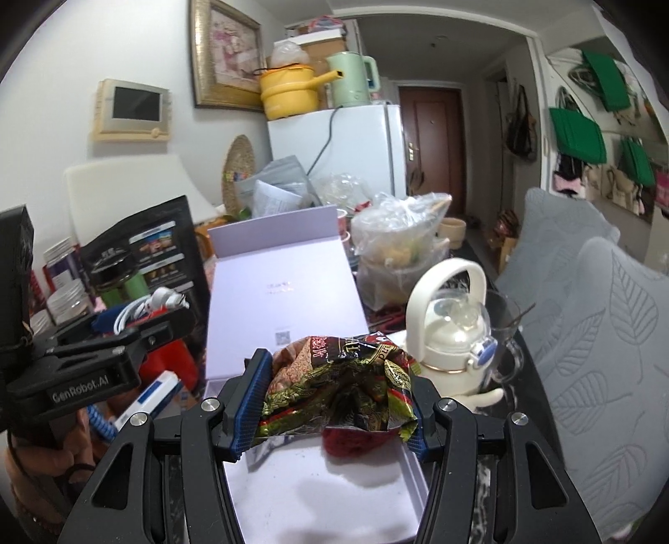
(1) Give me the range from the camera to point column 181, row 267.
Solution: I'd say 36.0 cm.
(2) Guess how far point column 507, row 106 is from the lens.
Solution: 168.4 cm, roughly.
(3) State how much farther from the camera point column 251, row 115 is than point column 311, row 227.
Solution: Close to 42.9 cm.
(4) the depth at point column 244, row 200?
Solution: 59.9 cm.
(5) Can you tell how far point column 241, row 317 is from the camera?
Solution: It's roughly 34.7 cm from the lens.
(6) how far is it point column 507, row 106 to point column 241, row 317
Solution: About 303.6 cm apart.
